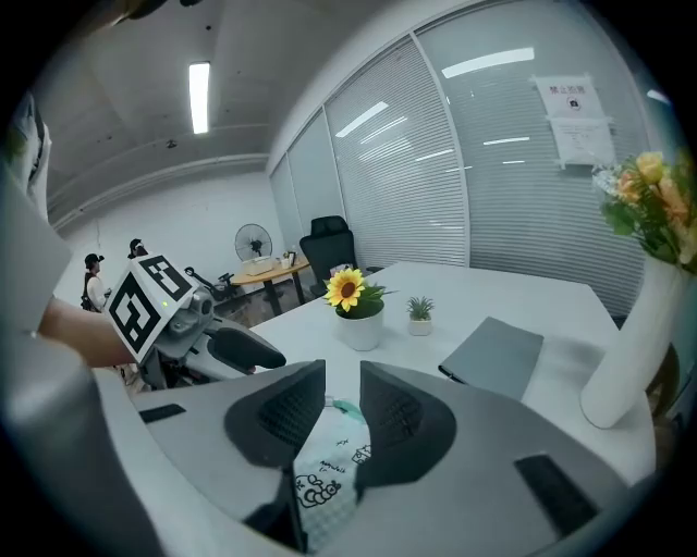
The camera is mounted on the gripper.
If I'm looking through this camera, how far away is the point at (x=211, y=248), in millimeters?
~2325 millimeters

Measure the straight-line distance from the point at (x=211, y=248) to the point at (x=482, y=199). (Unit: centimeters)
~351.8 centimeters

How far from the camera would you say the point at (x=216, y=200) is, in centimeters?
~222.0 centimeters

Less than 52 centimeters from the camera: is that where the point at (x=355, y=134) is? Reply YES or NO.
NO

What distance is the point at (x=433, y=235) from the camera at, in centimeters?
~100.6 centimeters

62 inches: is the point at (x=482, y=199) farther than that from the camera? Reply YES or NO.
NO

